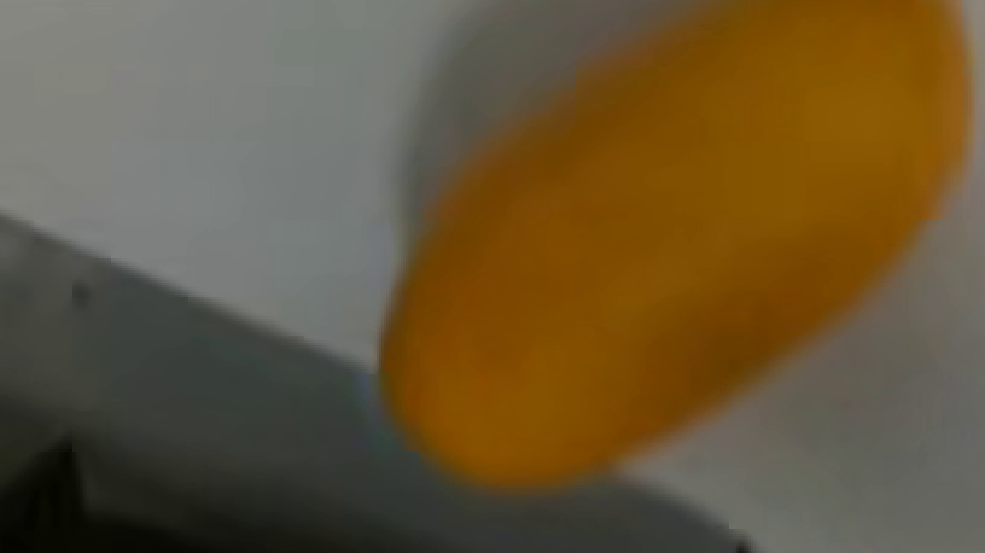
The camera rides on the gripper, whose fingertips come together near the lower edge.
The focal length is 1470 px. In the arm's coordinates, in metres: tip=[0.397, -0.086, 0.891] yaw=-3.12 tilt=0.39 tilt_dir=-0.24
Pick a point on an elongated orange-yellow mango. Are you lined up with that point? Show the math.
Elongated orange-yellow mango: pixel (640, 319)
Where the gripper would land: (879, 139)
Offset right in the image ≈ -0.036 m
Offset up in the image ≈ -0.031 m
Image right, in the arm's axes = (cos(yaw), sin(yaw)) = (cos(-3.12), sin(-3.12)) = (-1.000, -0.022)
Image up, in the arm's axes = (-sin(yaw), cos(yaw)) = (0.022, -1.000)
Move = offset right × image right + offset up × image up = -0.036 × (-1.000, -0.022) + (-0.031) × (0.022, -1.000) = (0.035, 0.032) m
Goal = tip + move = (0.397, -0.086) + (0.035, 0.032) = (0.432, -0.054) m
Distance to move = √(0.035² + 0.032²) = 0.047 m
Lined up (within 0.02 m)? 0.047 ≥ 0.02, so no
